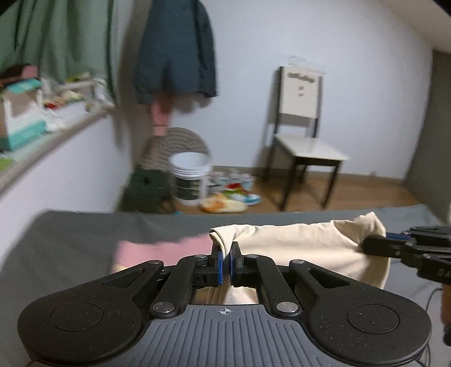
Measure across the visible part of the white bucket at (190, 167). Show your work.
Physical size ~ 33.1 cm
Edge pixels: (189, 152), (193, 205)
Size in pixels = sqrt((193 - 189)**2 + (205 - 152)**2) = 53 px
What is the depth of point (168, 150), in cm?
138.9
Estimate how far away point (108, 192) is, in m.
0.97
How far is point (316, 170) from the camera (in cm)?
172.5
